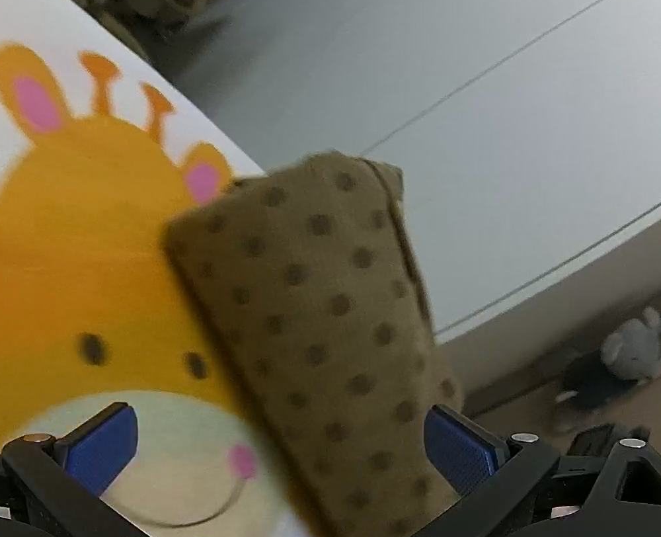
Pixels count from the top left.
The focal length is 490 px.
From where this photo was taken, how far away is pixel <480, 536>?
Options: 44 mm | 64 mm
64 mm
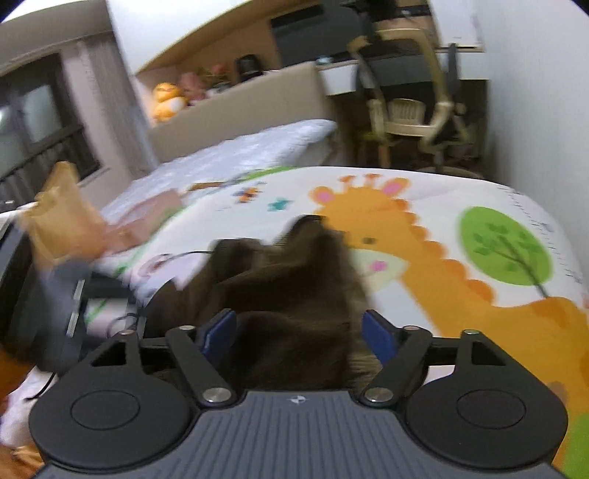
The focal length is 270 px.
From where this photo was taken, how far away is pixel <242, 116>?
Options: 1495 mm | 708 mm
1495 mm
